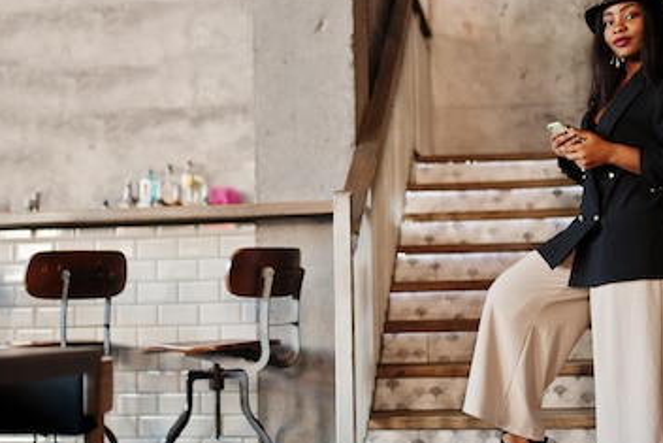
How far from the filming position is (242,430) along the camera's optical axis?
15.4 ft

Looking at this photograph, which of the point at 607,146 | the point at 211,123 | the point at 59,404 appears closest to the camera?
the point at 59,404

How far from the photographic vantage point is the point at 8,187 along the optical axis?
5.48m

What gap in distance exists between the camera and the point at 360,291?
408 cm

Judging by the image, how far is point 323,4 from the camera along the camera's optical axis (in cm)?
473

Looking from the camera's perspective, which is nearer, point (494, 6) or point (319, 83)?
point (319, 83)

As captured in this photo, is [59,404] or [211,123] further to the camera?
[211,123]

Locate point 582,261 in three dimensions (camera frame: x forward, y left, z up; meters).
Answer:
(3.41, -0.79, -0.12)

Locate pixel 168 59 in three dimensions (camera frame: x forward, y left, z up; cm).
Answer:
(541, 81, 80)

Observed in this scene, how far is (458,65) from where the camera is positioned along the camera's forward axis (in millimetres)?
8120

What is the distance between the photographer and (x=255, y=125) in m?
4.75

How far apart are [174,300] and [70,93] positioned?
1.30 meters

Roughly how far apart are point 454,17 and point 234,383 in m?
4.32

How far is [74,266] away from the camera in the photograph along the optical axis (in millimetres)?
4184

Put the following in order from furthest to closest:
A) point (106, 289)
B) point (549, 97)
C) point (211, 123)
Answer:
point (549, 97)
point (211, 123)
point (106, 289)

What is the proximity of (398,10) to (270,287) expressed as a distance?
2379mm

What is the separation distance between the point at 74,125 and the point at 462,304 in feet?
7.02

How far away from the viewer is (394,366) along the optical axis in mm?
4318

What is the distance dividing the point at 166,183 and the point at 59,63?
2.88 ft

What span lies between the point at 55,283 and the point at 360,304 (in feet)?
3.86

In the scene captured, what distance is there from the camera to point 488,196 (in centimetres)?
573

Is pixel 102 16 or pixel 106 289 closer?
pixel 106 289

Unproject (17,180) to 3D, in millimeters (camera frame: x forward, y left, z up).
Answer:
(5478, 1568, 207)
